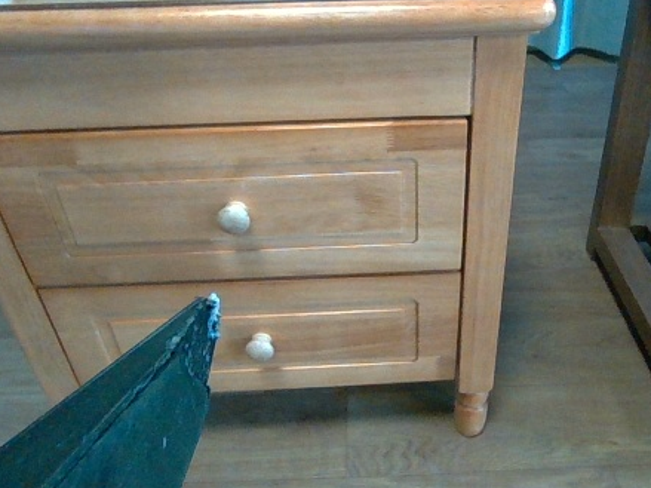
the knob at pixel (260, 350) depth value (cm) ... 53.8
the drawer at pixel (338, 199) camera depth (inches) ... 18.6
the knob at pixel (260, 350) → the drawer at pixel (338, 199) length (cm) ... 17.4
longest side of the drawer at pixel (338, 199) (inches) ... 14.5
